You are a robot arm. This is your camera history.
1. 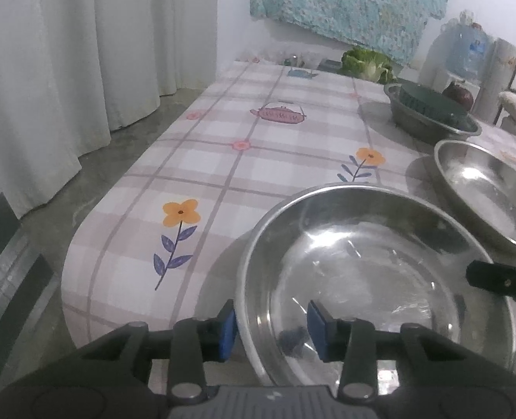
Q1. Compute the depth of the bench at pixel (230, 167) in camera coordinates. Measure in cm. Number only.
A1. 28.4

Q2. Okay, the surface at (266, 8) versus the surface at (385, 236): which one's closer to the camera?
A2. surface at (385, 236)

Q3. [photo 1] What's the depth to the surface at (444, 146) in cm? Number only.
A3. 29.9

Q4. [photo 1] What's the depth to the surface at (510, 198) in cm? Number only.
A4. 28.1

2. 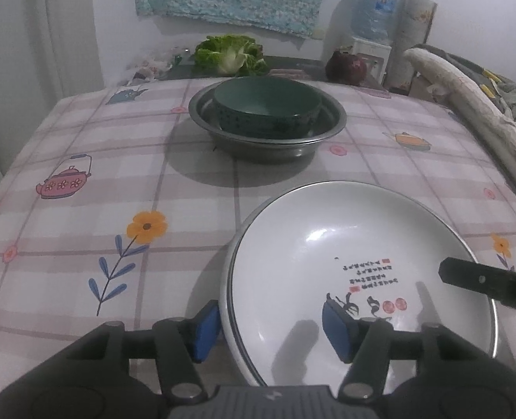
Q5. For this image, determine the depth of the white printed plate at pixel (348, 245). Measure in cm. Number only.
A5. 20.7

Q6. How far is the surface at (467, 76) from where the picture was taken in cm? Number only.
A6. 56.2

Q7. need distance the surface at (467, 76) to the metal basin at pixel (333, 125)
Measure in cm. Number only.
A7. 61.4

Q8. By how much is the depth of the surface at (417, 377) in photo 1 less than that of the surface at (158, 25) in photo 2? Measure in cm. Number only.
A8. 157.1

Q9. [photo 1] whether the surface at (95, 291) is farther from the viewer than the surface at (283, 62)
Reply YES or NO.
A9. NO

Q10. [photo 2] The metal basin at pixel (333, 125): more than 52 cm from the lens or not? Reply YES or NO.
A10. NO

